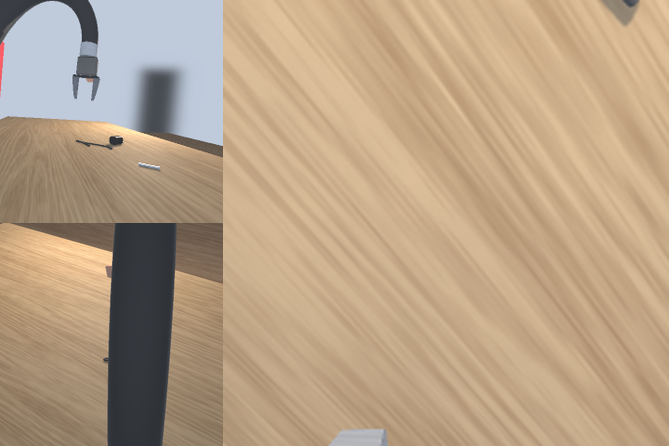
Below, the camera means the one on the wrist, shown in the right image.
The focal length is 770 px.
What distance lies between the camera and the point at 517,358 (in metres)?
0.292

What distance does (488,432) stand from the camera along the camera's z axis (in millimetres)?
308

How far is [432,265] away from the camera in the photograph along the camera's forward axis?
0.278 meters

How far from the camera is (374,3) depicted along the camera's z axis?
24.1cm

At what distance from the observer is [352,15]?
0.244 m

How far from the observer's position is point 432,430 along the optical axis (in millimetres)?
310

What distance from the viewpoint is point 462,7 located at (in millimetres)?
239

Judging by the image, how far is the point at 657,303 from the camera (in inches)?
10.86

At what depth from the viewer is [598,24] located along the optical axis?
23.7 centimetres
